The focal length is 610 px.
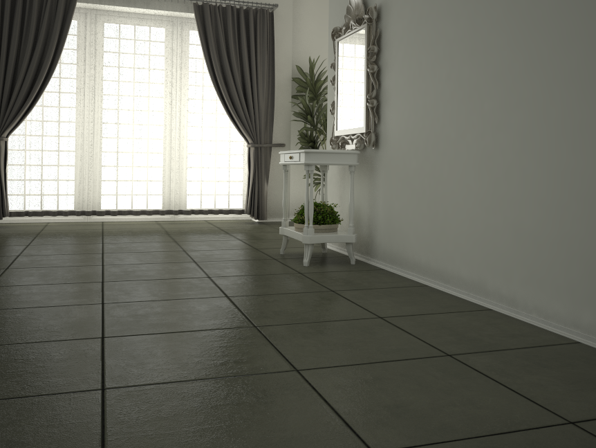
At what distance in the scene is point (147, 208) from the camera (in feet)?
23.3

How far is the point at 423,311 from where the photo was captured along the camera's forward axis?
9.73ft

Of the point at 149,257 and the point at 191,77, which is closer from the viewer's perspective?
the point at 149,257

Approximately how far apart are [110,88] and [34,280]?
379 centimetres

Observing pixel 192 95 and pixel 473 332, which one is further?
pixel 192 95

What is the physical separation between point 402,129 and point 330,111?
44.7 inches

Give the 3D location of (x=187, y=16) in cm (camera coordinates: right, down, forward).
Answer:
(-132, -247, 711)

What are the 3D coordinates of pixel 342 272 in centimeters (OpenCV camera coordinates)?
(29, 31, 402)

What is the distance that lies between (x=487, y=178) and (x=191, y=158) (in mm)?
4727

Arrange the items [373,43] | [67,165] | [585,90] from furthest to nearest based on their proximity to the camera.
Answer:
[67,165] > [373,43] > [585,90]

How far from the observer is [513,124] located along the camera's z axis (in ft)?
9.33

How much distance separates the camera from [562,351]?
2341 millimetres

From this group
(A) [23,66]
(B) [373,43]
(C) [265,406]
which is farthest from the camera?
(A) [23,66]

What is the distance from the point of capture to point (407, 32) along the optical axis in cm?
381

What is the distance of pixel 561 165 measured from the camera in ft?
8.39

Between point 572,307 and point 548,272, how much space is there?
19 cm

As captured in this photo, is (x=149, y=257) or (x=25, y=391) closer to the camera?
(x=25, y=391)

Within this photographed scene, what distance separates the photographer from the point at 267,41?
7.24m

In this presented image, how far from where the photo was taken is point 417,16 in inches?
145

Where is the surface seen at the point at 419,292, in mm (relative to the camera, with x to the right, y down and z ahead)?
(670, 375, 3404)

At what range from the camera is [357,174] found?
15.2 ft

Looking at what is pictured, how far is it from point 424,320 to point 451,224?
2.61 ft

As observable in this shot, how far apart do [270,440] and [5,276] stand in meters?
2.75
